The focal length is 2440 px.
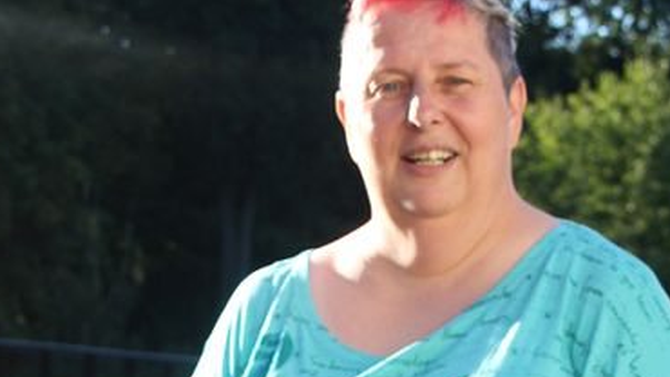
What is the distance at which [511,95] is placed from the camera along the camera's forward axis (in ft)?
11.2

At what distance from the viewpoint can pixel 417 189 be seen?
334 centimetres

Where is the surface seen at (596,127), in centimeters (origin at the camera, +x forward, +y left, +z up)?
(4367, -469, 109)

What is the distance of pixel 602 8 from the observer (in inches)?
2008

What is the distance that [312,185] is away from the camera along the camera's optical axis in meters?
42.9

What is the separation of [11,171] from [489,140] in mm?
35841

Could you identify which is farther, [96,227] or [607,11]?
[607,11]

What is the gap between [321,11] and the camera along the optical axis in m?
41.0

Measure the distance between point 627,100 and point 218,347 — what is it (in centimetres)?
4026

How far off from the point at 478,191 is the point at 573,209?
4071 centimetres

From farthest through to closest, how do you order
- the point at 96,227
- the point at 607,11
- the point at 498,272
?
the point at 607,11, the point at 96,227, the point at 498,272

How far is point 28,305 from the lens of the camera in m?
39.2

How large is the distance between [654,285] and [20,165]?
35990 mm

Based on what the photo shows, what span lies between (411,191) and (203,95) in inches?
1530

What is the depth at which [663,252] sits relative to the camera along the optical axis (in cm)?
4224

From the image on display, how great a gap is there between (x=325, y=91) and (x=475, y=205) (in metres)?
37.9

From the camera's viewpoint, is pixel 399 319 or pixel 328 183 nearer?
pixel 399 319

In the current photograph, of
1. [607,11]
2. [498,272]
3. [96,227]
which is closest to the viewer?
[498,272]

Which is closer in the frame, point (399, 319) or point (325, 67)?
point (399, 319)

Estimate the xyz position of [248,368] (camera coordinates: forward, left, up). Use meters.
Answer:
(3.44, 0.12, -0.25)

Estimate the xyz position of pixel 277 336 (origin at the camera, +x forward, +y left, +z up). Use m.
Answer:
(3.45, 0.08, -0.21)

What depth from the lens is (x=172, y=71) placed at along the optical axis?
1659 inches

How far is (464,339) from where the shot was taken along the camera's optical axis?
3.27 m
